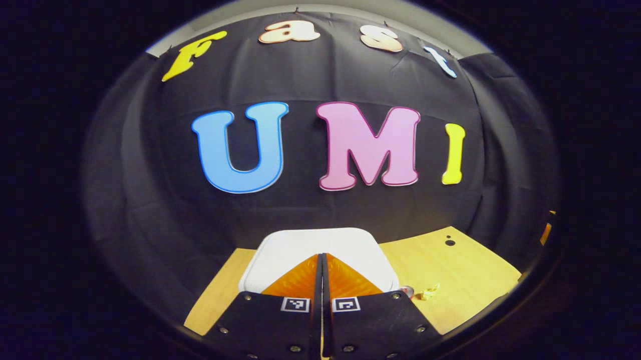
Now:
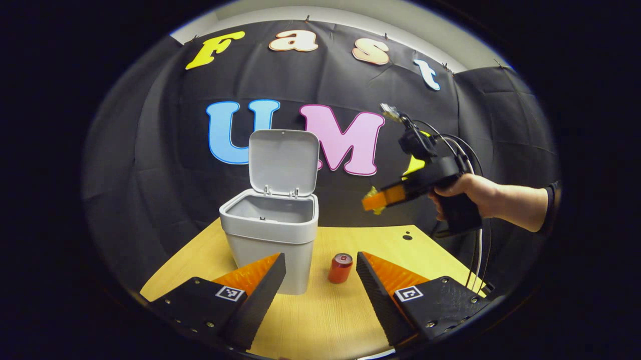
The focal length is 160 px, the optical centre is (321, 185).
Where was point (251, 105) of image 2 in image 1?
[249, 112]
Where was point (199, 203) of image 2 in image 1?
[209, 236]
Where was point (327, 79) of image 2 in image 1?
[343, 70]
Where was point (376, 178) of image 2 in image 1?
[417, 185]
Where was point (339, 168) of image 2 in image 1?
[376, 181]
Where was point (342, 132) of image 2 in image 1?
[375, 134]
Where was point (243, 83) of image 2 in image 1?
[234, 86]
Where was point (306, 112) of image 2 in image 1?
[326, 113]
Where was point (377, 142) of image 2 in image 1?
[415, 142]
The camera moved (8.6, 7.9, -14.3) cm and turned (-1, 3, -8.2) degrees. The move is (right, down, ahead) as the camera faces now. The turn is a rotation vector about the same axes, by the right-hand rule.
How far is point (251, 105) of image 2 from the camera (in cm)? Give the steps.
Same point in image 1: (249, 112)
Lens distortion: too large to triangulate
Estimated depth ~ 54.4 cm
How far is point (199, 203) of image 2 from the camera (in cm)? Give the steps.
Same point in image 1: (209, 236)
Lens distortion: too large to triangulate
Estimated depth ~ 67.1 cm
